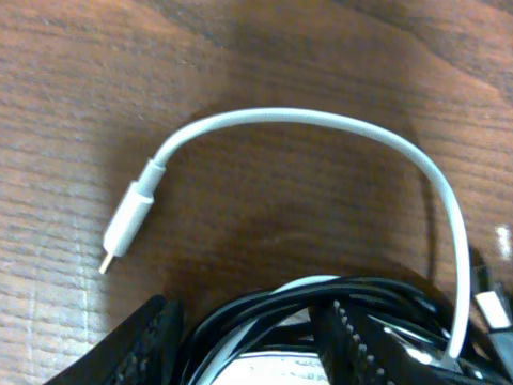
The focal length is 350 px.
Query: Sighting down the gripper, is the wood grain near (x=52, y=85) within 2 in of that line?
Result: No.
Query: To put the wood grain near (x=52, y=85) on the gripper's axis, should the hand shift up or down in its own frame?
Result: up
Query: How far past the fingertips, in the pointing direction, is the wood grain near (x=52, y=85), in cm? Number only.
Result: 2.0
